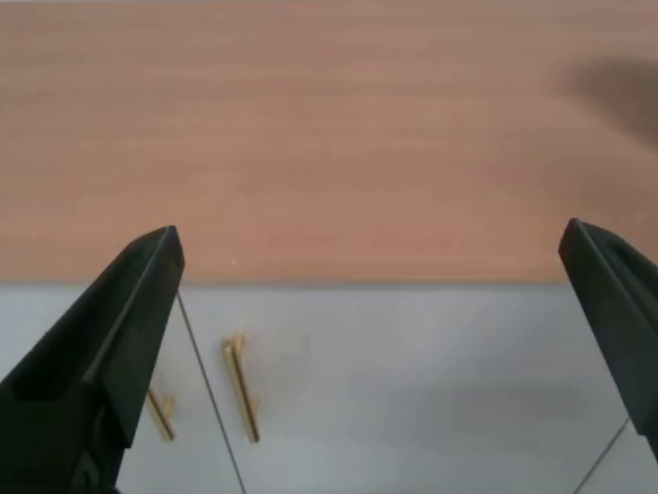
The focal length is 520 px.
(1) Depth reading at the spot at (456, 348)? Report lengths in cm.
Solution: 39.9 centimetres
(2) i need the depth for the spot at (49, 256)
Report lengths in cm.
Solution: 34.0 centimetres
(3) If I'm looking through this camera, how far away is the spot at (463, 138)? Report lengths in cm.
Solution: 44.9 centimetres
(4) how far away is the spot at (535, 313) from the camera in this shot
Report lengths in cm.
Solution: 36.7 centimetres
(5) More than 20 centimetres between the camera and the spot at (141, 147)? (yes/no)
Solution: yes
